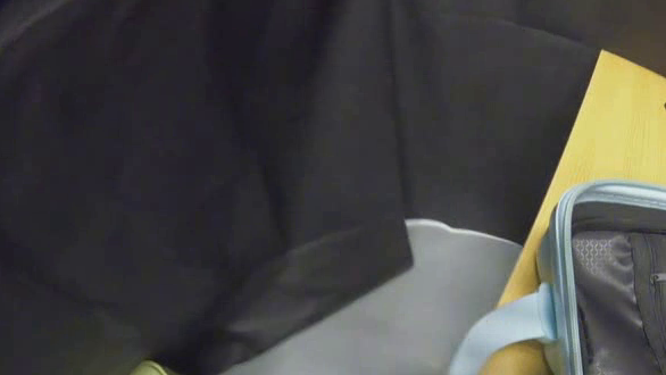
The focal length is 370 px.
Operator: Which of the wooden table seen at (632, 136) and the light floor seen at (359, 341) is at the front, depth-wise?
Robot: wooden table
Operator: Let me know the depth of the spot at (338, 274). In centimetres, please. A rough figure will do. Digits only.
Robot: 82
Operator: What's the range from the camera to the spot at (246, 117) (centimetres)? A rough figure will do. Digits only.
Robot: 52
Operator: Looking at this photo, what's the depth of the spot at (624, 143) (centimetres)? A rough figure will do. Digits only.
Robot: 30
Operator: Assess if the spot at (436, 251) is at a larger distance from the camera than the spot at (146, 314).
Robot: Yes.
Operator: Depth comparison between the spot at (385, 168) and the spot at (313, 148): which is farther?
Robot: spot at (385, 168)
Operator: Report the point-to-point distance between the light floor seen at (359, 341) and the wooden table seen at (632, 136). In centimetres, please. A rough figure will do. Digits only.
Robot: 75
